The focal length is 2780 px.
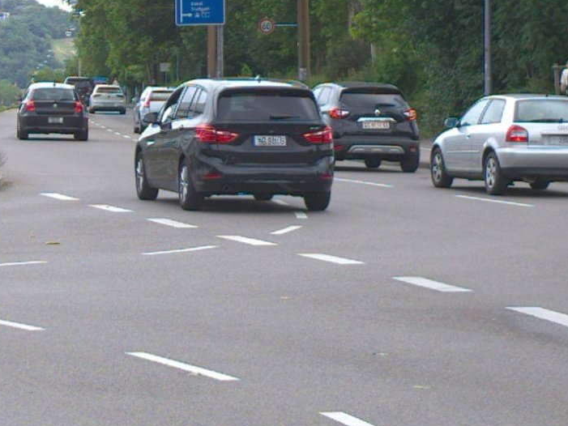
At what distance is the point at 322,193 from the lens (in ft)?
108

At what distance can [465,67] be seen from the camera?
69789 millimetres

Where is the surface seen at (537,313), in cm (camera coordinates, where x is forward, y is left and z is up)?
(1947, -176, -69)

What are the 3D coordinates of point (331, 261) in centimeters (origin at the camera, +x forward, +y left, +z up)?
(2455, -42, -42)

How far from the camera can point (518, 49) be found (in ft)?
218

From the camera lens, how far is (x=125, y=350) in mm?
16476

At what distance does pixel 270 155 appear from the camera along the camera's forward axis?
105 ft

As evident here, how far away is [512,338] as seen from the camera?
57.5ft

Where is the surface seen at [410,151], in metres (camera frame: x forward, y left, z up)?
(48.28, -2.19, 1.07)

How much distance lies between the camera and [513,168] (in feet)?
129

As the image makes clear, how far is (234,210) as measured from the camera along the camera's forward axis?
32835 millimetres

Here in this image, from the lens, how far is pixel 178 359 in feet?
52.5
